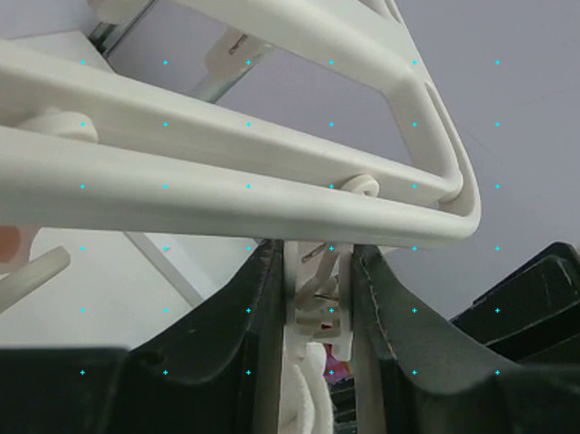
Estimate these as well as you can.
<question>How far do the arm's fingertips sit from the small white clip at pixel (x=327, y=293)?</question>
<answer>15 mm</answer>
